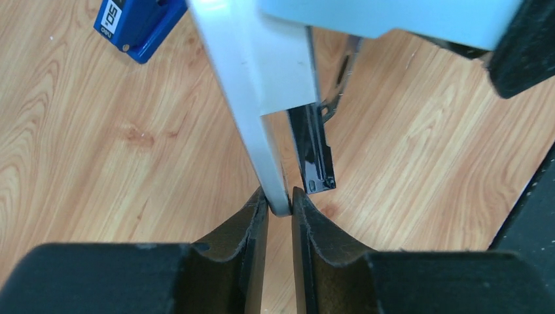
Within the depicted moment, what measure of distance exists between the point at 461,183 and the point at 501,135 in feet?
0.146

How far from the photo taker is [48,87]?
0.246 metres

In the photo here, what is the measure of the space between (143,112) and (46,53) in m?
0.105

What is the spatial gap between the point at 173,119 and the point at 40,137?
125mm

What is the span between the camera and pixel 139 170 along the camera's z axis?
23.8 cm

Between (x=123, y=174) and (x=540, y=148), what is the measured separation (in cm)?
32.6

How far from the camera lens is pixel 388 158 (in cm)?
21.5

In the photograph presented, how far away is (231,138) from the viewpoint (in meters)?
0.229

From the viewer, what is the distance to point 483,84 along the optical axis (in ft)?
0.676

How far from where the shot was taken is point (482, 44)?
80 millimetres

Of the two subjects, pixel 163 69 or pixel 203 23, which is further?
pixel 163 69

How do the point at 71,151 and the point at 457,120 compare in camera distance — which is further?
the point at 71,151

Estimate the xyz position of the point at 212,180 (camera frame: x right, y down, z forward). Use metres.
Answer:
(-0.057, 0.017, 0.231)

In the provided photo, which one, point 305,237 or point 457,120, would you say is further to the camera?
point 457,120

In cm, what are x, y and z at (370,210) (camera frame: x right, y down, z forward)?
(6.8, 3.9, 21.7)

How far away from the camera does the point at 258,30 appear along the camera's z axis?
2.82 inches

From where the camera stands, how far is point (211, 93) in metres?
0.229

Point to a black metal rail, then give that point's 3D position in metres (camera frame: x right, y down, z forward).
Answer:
(317,150), at (0.013, -0.004, 0.111)
